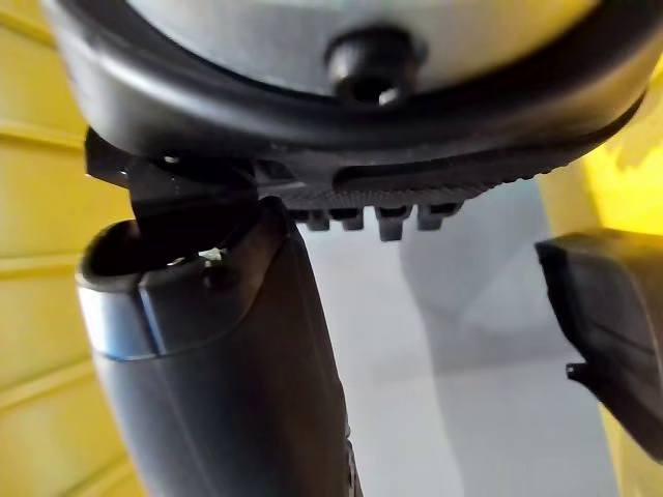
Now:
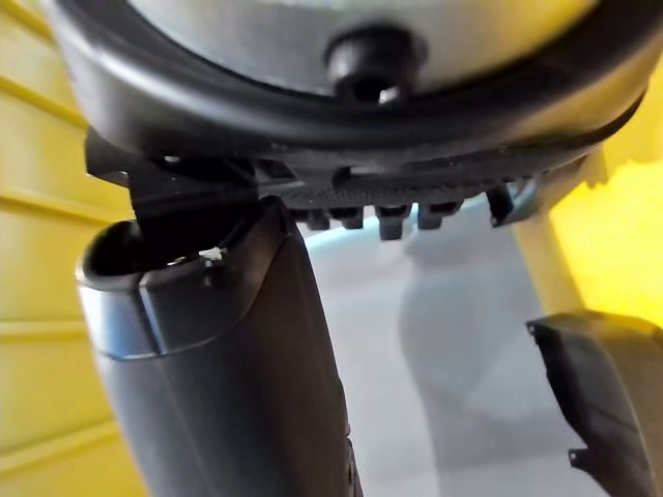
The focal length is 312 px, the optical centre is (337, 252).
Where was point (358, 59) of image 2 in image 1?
on the gripper
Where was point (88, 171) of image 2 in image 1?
on the gripper
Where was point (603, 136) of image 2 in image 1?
on the gripper
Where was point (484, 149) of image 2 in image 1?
on the gripper
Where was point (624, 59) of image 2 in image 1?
on the gripper
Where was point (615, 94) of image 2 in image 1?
on the gripper
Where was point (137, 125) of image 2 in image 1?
on the gripper
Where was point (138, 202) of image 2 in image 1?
on the gripper
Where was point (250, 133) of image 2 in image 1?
on the gripper
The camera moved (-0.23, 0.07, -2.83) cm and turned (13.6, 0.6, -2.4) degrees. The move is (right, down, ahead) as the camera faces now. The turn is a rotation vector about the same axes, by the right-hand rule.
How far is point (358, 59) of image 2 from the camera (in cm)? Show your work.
Same point in image 1: it moves with the camera, so can't triangulate
Depth ~ 5.0 cm
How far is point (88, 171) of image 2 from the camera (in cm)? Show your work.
Same point in image 1: it moves with the camera, so can't triangulate
Depth ~ 7.7 cm
